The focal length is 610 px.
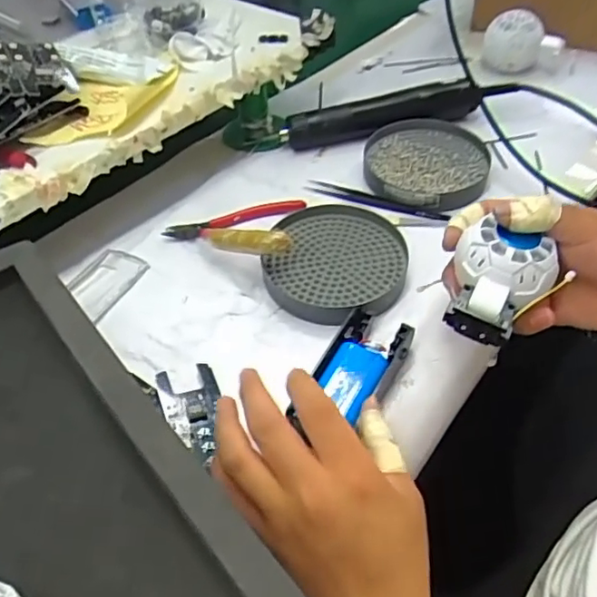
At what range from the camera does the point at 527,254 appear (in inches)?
14.58

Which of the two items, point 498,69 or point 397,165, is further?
point 498,69

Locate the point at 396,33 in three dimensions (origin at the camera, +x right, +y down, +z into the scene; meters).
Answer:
(0.129, -0.352, 0.809)

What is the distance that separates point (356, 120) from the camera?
608mm

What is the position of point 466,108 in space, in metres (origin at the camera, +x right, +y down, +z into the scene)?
(0.175, -0.197, 0.632)

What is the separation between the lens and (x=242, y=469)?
1.029 feet

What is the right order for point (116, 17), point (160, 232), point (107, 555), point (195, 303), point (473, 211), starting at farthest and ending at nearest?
point (116, 17), point (160, 232), point (195, 303), point (473, 211), point (107, 555)

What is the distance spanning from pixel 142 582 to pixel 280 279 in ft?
0.844

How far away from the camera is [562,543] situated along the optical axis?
454mm

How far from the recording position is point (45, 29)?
630mm

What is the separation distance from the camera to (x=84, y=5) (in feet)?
2.019

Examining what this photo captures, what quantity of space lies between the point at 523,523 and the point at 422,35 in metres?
0.616

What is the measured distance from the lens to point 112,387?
31.5 cm

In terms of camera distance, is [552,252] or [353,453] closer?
[353,453]

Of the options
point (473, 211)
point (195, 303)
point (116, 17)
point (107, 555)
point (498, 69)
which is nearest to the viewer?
point (107, 555)

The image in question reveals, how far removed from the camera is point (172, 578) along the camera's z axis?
25.8 centimetres

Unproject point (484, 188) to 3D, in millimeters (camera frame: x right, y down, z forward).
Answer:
(166, -99, 545)

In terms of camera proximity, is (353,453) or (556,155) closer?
(353,453)

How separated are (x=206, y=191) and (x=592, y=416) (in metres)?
0.483

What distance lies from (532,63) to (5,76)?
0.556m

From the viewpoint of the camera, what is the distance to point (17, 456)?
30.5cm

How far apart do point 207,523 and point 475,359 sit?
24.9 cm

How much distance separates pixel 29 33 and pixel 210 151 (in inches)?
8.84
